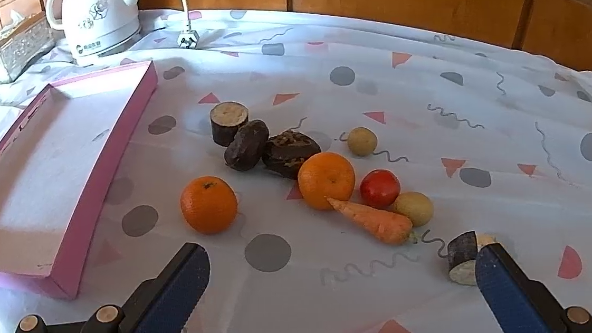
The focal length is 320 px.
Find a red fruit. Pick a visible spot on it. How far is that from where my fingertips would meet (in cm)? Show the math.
Where the fingertips would meet: pixel (344, 237), depth ≈ 12.9 cm
Red fruit: pixel (379, 188), depth ≈ 23.1 cm
Forward = object depth - fingertip depth = 23.1 - 12.9 = 10.2 cm
Right of the fingertips ≈ 2.6 cm
Down from the fingertips ≈ -0.7 cm
Distance = √(forward² + right² + down²) = √(10.2² + 2.6² + (-0.7)²) = 10.5 cm
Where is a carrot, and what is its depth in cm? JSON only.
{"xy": [375, 221], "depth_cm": 21.0}
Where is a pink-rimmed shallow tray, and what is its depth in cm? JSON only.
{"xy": [133, 119], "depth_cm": 27.7}
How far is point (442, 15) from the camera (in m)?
0.469
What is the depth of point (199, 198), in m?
0.193
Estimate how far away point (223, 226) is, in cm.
20.0
